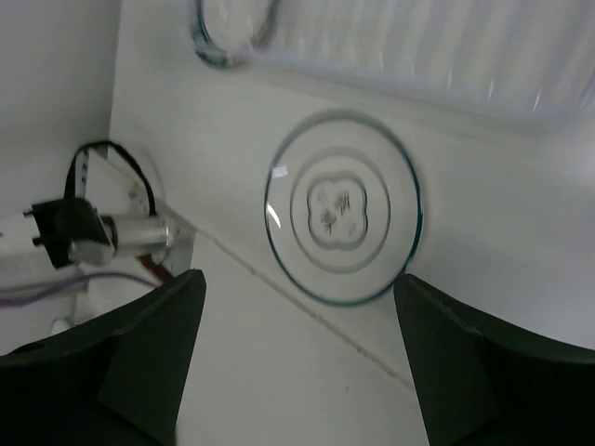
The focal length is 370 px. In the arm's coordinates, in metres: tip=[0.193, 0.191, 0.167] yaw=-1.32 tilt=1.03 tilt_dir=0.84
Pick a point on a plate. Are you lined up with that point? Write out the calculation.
Plate: pixel (344, 211)
Where the gripper would land if lowered straight down: (458, 242)
Error right in the image ≈ -0.105 m
Error up in the image ≈ 0.024 m
Image right, in the arm's axes = (cos(yaw), sin(yaw)) = (cos(-1.32), sin(-1.32)) = (0.248, -0.969)
Image up, in the arm's axes = (-sin(yaw), cos(yaw)) = (0.969, 0.248)
Move = error right × image right + error up × image up = -0.105 × (0.248, -0.969) + 0.024 × (0.969, 0.248) = (-0.003, 0.108) m
Target = tip + move = (0.193, 0.191) + (-0.003, 0.108) = (0.190, 0.299) m
Length of the move = √((-0.003)² + 0.108²) = 0.108 m
Lined up (within 0.02 m)? 0.108 ≥ 0.02, so no
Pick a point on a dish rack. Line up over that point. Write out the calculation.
Dish rack: pixel (515, 59)
Where the gripper would land if lowered straight down: (458, 242)
Error right in the image ≈ 0.038 m
Error up in the image ≈ 0.129 m
Image right, in the arm's axes = (cos(yaw), sin(yaw)) = (cos(-1.32), sin(-1.32)) = (0.248, -0.969)
Image up, in the arm's axes = (-sin(yaw), cos(yaw)) = (0.969, 0.248)
Move = error right × image right + error up × image up = 0.038 × (0.248, -0.969) + 0.129 × (0.969, 0.248) = (0.134, -0.005) m
Target = tip + move = (0.193, 0.191) + (0.134, -0.005) = (0.327, 0.186) m
Length of the move = √(0.134² + (-0.005)²) = 0.134 m
Lined up before the move (within 0.02 m)? 0.134 ≥ 0.02, so no
